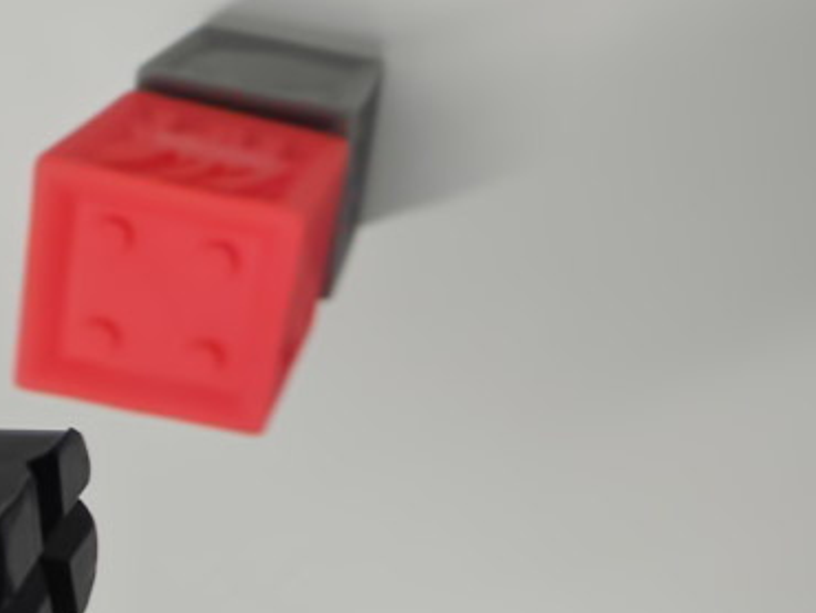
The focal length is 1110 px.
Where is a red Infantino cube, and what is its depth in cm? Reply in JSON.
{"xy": [181, 212], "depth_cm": 23.4}
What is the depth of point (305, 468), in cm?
37.2
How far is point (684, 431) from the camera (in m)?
0.367
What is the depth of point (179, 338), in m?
0.242
